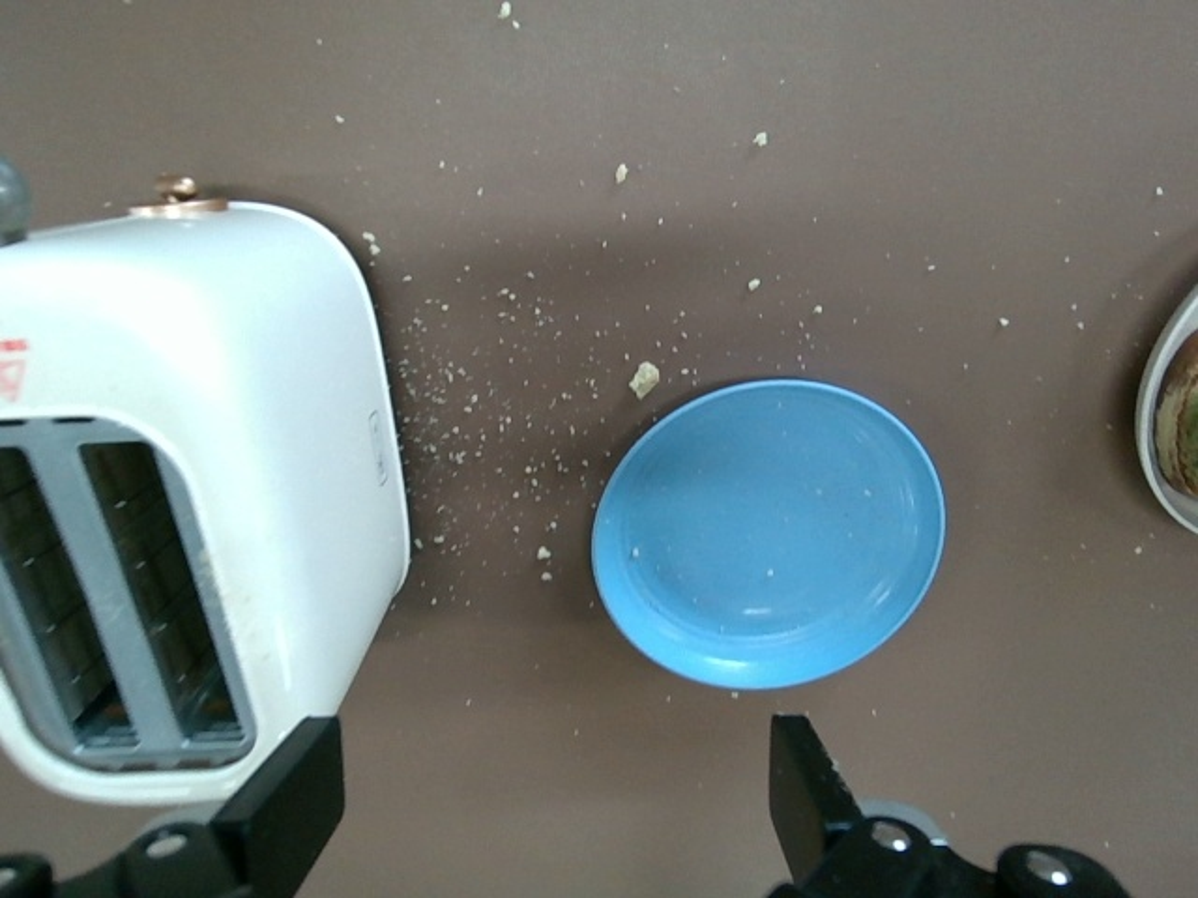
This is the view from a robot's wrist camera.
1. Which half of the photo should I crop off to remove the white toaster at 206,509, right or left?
Left.
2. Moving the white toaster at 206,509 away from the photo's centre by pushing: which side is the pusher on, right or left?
Right.
